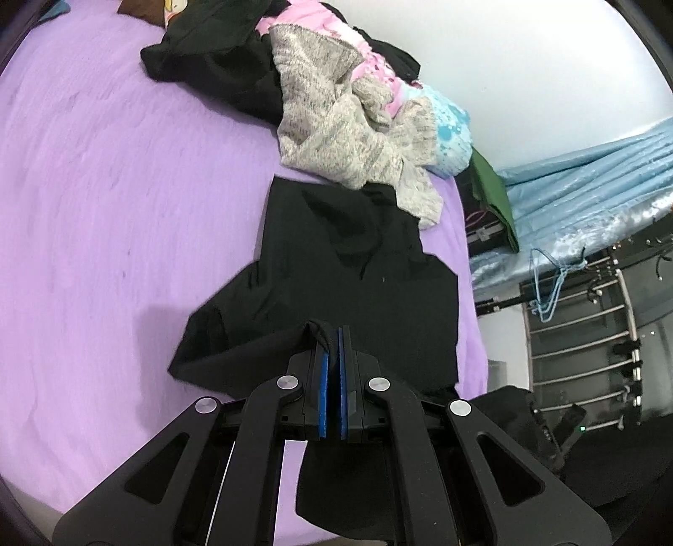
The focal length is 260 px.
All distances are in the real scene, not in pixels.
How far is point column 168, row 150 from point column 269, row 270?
0.253 metres

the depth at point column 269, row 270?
0.346 metres or so.

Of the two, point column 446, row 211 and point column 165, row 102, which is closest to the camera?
It looks like point column 165, row 102 is nearer.

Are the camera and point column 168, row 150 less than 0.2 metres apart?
No

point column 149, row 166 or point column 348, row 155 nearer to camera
Looks like point column 149, row 166.

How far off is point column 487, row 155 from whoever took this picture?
1.085 metres from the camera.

